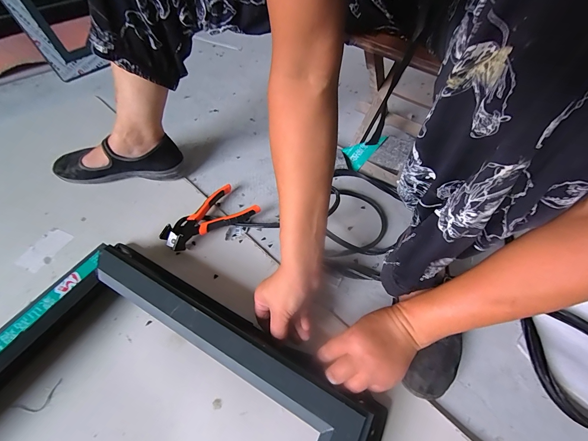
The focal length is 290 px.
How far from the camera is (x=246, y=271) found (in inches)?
19.39

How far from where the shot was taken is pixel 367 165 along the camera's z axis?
629 millimetres

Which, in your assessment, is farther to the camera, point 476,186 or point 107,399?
point 107,399

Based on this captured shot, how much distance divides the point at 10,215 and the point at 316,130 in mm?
617

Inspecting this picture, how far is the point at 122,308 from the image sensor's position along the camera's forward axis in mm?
435

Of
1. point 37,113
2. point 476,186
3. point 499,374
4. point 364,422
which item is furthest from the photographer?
point 37,113

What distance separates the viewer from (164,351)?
40.0 cm

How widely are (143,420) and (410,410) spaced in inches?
13.23

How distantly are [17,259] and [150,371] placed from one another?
1.046ft

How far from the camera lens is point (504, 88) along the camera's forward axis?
0.571 ft

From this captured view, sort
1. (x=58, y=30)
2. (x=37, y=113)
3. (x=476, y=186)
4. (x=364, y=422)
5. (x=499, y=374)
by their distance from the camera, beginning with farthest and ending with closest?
(x=58, y=30) → (x=37, y=113) → (x=499, y=374) → (x=364, y=422) → (x=476, y=186)

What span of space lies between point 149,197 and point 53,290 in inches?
9.94

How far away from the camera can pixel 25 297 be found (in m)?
0.446

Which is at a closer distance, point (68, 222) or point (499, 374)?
point (499, 374)

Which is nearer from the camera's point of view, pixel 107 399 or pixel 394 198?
pixel 107 399

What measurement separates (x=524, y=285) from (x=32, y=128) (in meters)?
1.066

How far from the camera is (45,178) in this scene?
0.632 metres

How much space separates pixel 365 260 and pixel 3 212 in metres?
0.694

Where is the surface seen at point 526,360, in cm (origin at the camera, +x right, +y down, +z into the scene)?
(33.4, 20.1, 41.2)

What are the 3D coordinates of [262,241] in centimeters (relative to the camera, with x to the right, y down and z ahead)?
(-5.8, 3.8, 52.9)

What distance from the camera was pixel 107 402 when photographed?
36.5cm

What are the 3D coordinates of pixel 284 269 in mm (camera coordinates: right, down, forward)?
(-11, 60, 355)

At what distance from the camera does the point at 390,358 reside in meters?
0.321
